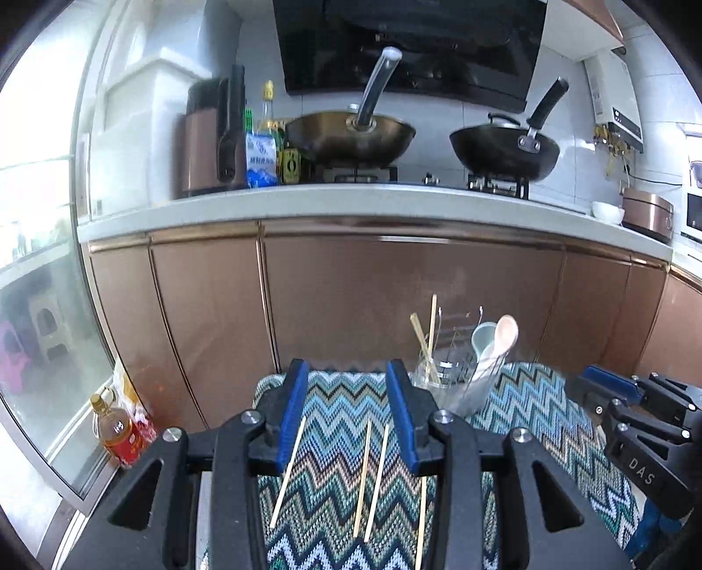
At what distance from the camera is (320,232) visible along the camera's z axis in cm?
41.2

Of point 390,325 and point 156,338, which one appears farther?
point 156,338

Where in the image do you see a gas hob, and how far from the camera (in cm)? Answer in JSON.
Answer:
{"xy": [496, 184], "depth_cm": 65.0}

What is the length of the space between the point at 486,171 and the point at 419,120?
39.0 centimetres

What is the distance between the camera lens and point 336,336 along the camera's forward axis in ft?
1.602

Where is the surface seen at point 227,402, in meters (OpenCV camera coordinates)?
(-0.296, 0.264, 0.582)

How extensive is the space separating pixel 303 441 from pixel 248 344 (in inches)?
9.19

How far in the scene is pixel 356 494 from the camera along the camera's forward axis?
10.74 inches

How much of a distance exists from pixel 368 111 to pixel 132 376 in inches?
36.37

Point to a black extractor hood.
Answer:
(408, 44)

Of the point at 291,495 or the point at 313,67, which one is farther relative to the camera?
the point at 313,67

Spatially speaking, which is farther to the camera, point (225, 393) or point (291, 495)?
point (225, 393)

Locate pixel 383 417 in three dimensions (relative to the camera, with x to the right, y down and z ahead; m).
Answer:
(0.057, 0.196, 0.401)

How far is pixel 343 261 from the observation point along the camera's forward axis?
429 millimetres

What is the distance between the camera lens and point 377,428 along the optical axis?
0.379 metres

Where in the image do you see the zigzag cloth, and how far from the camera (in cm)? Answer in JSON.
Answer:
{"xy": [338, 416], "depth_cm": 40.4}

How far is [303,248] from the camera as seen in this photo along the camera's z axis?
1.393 ft

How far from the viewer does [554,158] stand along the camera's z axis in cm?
46.8

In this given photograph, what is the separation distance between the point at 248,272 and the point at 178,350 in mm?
292

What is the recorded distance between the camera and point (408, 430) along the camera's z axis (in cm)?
7.3
